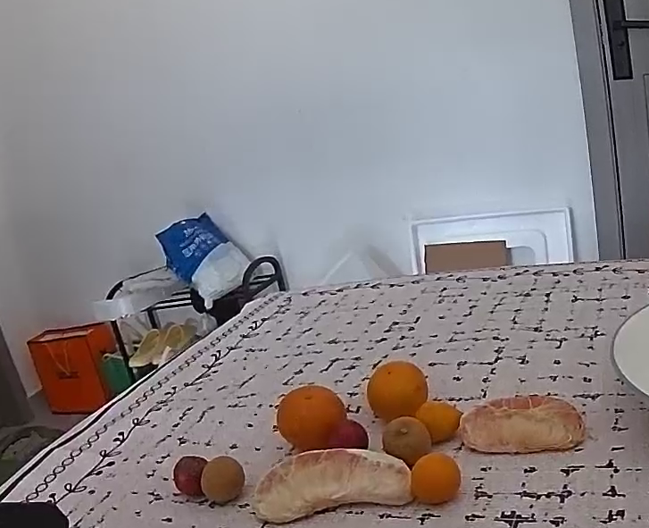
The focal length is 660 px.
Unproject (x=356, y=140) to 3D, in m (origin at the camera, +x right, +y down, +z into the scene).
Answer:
(0.086, -0.371, 1.992)

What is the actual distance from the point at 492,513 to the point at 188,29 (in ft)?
6.938

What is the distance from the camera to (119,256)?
2.490 meters

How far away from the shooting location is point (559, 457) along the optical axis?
0.318 meters

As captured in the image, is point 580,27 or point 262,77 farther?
point 262,77

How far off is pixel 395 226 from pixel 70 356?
1426 millimetres

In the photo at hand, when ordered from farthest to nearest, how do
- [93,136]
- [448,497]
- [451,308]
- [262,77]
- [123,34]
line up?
1. [93,136]
2. [123,34]
3. [262,77]
4. [451,308]
5. [448,497]

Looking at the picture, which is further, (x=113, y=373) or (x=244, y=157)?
(x=113, y=373)

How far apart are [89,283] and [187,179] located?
2.180ft

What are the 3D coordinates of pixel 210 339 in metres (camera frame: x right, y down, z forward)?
(-0.116, 0.072, 0.664)

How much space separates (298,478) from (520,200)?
1.616 m

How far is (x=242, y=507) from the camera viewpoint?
1.165ft

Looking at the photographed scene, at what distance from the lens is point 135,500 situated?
1.262 ft

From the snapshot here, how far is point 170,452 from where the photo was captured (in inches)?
17.23

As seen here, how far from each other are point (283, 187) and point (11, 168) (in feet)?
4.350

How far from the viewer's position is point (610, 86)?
5.338 feet

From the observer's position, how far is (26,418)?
2.716 m

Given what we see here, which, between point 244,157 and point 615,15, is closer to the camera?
point 615,15

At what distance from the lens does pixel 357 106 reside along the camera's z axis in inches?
77.36

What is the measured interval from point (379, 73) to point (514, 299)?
1474 millimetres

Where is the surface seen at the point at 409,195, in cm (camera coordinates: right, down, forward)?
(24.5, -20.5, 196.8)

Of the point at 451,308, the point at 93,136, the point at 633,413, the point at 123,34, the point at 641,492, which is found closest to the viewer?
the point at 641,492

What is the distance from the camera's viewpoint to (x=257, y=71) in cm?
206.5
